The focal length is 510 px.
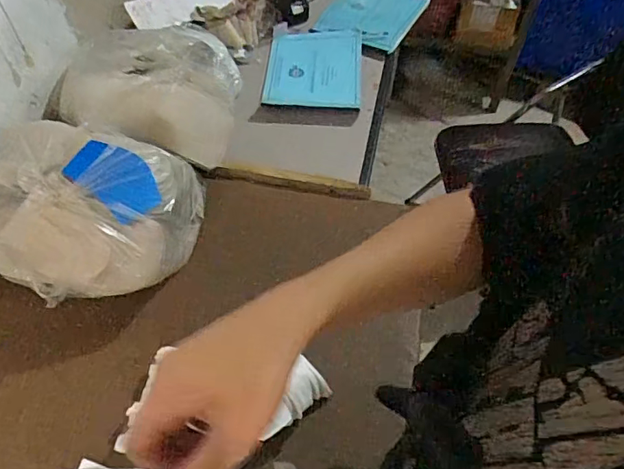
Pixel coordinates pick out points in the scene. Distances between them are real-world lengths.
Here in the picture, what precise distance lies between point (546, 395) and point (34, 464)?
771 millimetres

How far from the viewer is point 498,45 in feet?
6.792

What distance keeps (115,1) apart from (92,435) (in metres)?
0.827

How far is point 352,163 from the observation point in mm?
1146

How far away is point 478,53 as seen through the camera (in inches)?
82.20

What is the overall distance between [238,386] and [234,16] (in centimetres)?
107.4

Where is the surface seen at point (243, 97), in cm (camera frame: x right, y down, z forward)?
(-15.4, -30.4, 110.2)

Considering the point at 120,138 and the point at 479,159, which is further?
the point at 479,159

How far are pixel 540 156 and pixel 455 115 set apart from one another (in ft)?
2.191

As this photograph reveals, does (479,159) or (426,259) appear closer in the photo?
(426,259)

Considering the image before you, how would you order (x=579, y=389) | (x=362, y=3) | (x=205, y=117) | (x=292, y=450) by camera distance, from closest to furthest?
1. (x=579, y=389)
2. (x=292, y=450)
3. (x=205, y=117)
4. (x=362, y=3)

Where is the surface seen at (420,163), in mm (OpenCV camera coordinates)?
(423, -281, 2003)

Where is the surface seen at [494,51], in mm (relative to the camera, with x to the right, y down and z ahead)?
(750, -760, 2108)

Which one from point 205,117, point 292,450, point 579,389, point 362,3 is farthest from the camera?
point 362,3

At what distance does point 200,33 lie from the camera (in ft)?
3.519

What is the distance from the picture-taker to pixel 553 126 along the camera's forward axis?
1.685 m

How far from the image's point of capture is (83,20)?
3.153ft

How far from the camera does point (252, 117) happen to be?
105.4cm

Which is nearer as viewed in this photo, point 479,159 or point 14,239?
point 14,239

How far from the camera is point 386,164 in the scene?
7.364 feet

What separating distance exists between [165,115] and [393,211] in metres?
0.457

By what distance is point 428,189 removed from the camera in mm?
1872

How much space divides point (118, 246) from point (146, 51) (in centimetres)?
43.4
